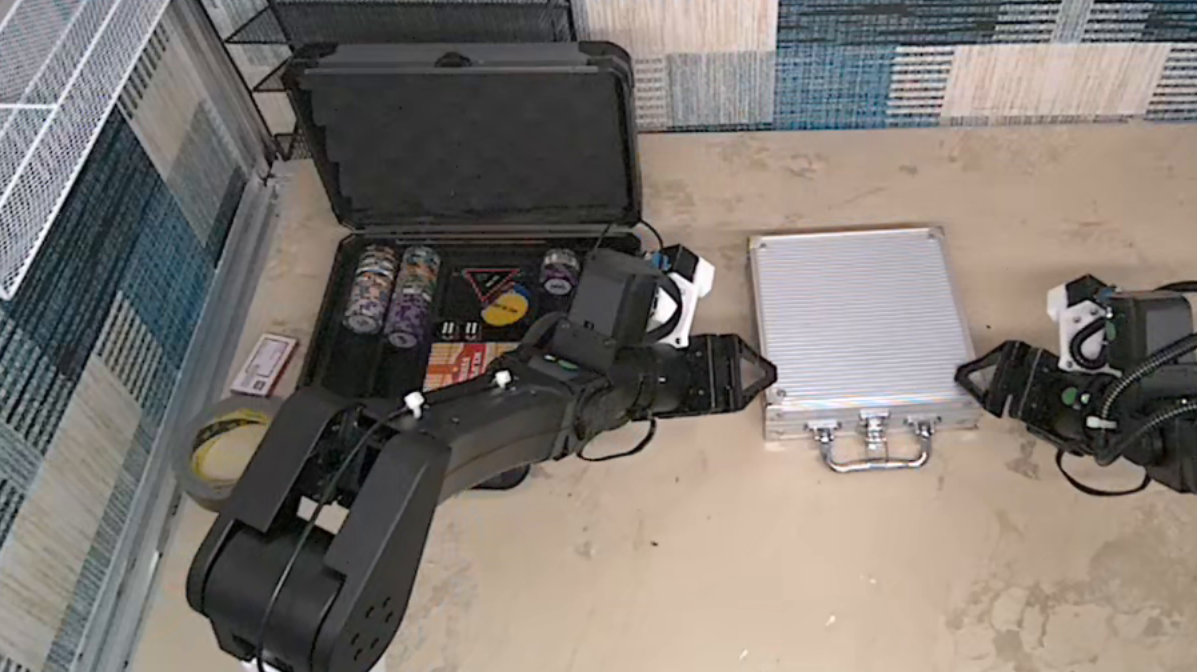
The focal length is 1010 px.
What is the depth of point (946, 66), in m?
1.202
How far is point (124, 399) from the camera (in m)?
0.985
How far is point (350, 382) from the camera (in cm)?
100.1
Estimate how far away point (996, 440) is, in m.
0.972
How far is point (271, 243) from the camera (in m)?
1.154
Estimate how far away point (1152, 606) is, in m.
0.874
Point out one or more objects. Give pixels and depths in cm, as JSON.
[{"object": "red triangle card", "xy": [487, 282], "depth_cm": 107.5}, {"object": "multicolour poker chip row", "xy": [391, 286], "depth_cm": 105.3}, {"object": "small pink card packet", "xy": [267, 359], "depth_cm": 103.2}]
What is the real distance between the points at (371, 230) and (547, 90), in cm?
28.1
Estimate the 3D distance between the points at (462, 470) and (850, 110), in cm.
80.3
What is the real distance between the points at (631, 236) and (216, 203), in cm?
50.6
